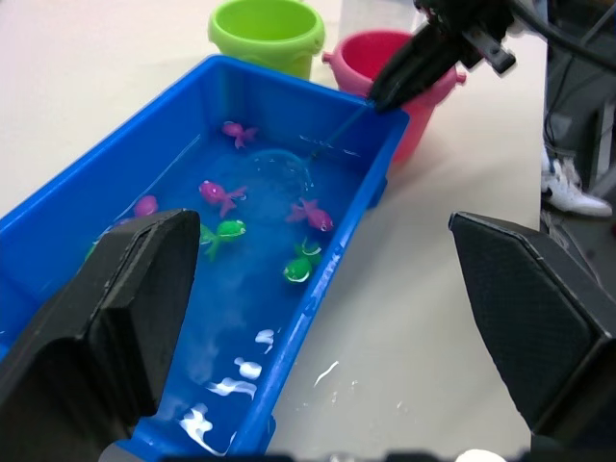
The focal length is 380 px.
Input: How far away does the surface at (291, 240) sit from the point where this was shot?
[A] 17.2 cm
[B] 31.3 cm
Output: B
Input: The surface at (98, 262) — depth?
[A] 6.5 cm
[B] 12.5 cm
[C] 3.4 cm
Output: A
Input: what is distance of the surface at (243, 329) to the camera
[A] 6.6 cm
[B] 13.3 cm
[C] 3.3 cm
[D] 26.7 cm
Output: D
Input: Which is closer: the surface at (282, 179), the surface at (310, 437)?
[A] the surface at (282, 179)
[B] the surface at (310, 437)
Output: B
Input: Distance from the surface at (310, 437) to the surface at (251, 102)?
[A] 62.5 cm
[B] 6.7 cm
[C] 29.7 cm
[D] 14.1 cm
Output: C
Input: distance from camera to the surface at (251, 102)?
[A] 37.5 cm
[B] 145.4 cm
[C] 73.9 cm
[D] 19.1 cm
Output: A
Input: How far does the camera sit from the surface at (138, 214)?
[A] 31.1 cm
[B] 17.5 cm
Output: A
